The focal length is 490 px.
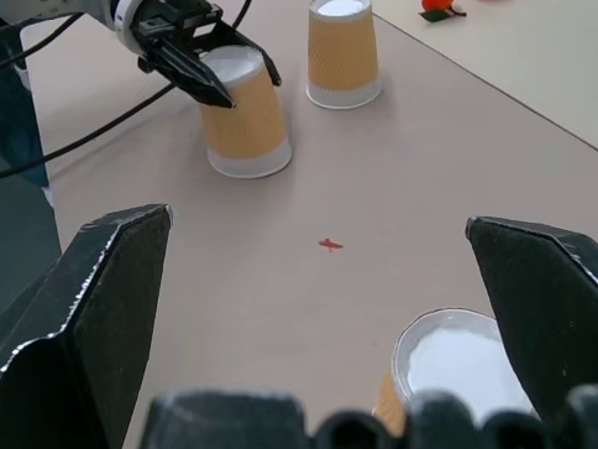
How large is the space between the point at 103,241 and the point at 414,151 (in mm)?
369

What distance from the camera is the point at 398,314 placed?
308mm

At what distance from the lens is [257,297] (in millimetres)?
328

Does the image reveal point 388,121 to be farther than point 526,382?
Yes

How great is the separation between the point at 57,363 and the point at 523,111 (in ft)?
1.503

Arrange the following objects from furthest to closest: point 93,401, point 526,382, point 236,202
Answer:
point 236,202 > point 526,382 > point 93,401

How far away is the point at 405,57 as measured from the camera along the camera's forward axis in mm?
519

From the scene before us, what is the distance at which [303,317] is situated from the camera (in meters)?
0.314

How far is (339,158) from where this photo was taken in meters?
0.416

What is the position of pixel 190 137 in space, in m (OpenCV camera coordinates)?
(-0.101, -0.081, 0.450)

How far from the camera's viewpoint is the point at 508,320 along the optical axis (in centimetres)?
8.9

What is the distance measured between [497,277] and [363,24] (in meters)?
0.360

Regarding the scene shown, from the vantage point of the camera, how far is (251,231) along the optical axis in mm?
367

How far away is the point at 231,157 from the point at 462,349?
0.253 meters

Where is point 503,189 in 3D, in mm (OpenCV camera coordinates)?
(154, -26, 373)

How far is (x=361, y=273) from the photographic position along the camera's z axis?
33.2 cm

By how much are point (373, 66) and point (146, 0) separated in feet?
0.667

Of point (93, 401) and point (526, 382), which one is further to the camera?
point (526, 382)

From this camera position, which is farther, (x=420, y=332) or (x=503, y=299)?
(x=420, y=332)

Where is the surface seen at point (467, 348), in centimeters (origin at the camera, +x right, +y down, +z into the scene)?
(6.7, 4.9, 19.9)

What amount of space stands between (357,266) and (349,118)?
0.572ft

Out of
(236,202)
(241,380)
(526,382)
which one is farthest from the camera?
(236,202)

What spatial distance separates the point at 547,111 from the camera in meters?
0.433
